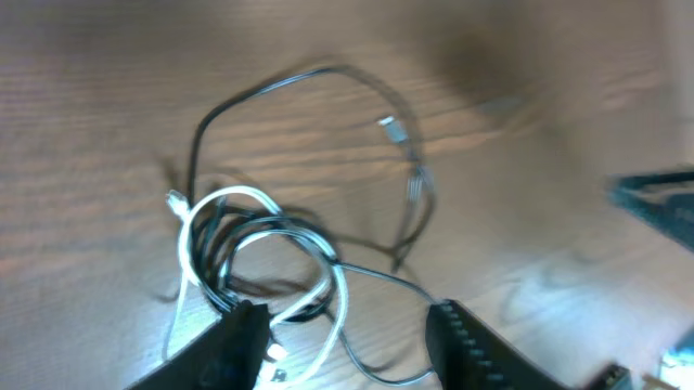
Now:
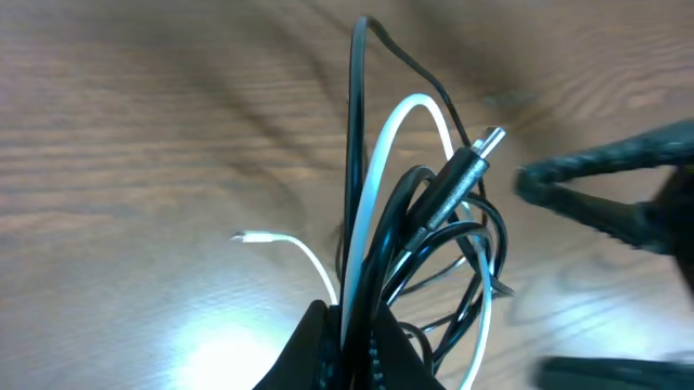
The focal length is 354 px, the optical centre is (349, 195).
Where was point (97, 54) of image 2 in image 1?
[75, 67]
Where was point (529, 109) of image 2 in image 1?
[519, 115]
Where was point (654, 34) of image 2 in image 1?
[626, 38]
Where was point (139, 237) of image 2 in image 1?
[135, 270]
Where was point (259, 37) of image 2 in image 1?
[256, 45]
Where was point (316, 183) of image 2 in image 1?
[318, 200]
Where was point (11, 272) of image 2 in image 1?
out of view
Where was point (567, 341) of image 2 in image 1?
[551, 335]
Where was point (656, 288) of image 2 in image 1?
[624, 279]
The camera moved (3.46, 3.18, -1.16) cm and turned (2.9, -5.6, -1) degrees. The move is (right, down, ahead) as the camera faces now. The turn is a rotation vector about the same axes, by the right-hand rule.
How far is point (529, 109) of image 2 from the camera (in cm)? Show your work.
In image 1: (519, 115)
Lens distortion: small
With the camera's turn undone = (519, 115) rotated by (-2.9, 5.6, 1) degrees = (563, 133)
Shift in x = 563 - 529 = 34 px
Pixels from centre = 563 - 349 = 214 px
Depth = (focal length × move right - pixels from centre × move ahead) / shift = (354 × 3.46 - 214 × (-1.16)) / 34 = (1224.84 - (-248.24)) / 34 = 1473.08 / 34 = 43.3 cm
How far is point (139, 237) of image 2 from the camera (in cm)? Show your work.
In image 1: (135, 270)
Lens distortion: small
With the camera's turn undone = (135, 270) rotated by (-2.9, 5.6, 1) degrees = (176, 281)
Shift in y = 281 - 237 = 44 px
Pixels from centre = 281 - 195 = 86 px
Depth = (focal length × move down - pixels from centre × move ahead) / shift = (354 × 3.18 - 86 × (-1.16)) / 44 = (1125.72 - (-99.76)) / 44 = 1225.48 / 44 = 27.9 cm
